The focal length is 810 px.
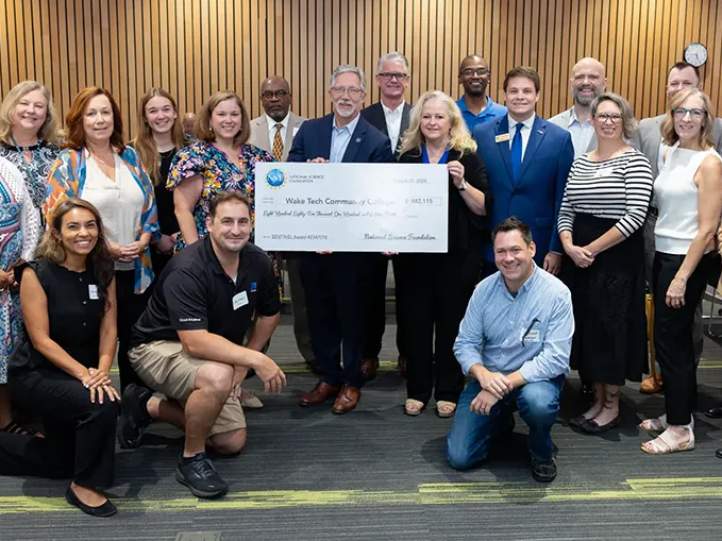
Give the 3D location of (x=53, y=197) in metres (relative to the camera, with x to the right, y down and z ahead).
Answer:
(-1.39, -0.33, 3.66)

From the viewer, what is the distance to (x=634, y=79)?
9956 mm

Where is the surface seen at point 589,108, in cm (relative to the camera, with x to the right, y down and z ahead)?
(132, -93, 464)

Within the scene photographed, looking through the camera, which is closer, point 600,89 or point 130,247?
point 130,247

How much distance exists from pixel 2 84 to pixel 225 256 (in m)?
7.39

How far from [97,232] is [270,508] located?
1297 millimetres

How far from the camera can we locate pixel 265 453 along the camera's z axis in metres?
3.71

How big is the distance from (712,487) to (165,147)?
123 inches

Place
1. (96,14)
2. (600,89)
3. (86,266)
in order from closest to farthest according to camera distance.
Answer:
(86,266)
(600,89)
(96,14)

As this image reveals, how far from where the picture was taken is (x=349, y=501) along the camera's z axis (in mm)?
3253

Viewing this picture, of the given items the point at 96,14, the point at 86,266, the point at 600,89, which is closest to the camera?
the point at 86,266

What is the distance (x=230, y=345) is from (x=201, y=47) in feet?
22.8

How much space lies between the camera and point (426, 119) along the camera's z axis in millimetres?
3850

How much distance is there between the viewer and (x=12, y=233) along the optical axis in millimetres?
3479

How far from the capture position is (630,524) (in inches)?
120

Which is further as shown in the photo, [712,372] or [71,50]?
[71,50]

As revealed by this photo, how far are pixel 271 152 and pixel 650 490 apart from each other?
363 centimetres

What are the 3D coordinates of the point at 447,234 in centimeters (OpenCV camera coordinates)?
(41, -17, 386)

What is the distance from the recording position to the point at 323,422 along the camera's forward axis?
4074 mm

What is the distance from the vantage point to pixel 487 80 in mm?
4963

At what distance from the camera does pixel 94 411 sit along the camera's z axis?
3137 mm

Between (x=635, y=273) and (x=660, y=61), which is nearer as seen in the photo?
(x=635, y=273)

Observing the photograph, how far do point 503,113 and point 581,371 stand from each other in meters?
1.83
